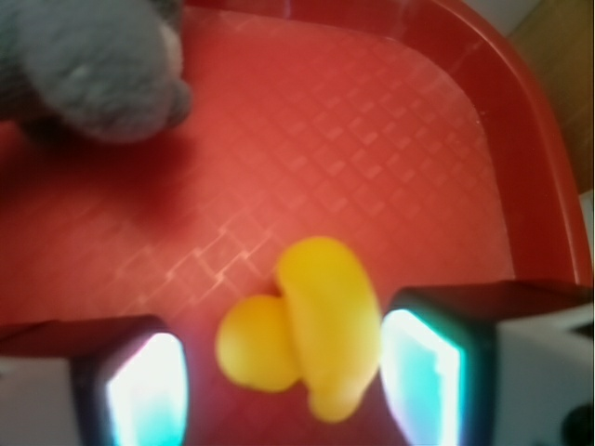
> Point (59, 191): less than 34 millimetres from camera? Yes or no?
no
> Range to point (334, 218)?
around 84 millimetres
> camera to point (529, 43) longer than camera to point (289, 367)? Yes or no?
yes
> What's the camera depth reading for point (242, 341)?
around 61 millimetres
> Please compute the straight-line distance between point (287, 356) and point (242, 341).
around 10 millimetres
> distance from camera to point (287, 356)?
around 61 millimetres
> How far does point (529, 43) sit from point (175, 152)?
around 129 millimetres
